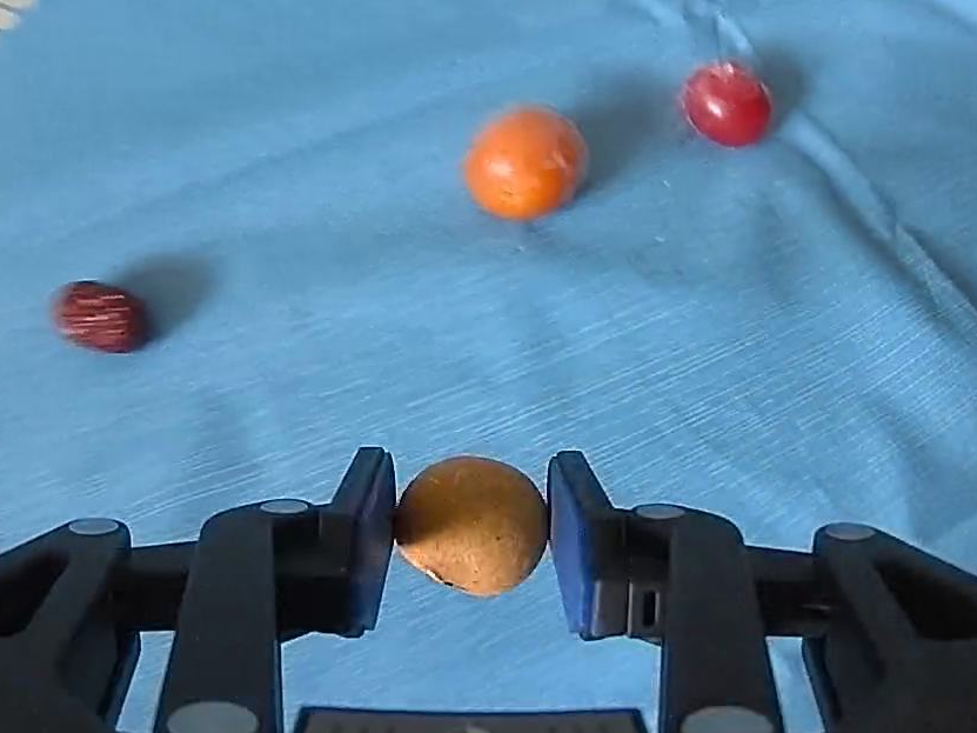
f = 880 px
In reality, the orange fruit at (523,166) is 40 millimeters wide.
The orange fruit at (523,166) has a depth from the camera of 276 millimeters.
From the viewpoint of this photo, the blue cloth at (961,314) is 263 millimeters away.
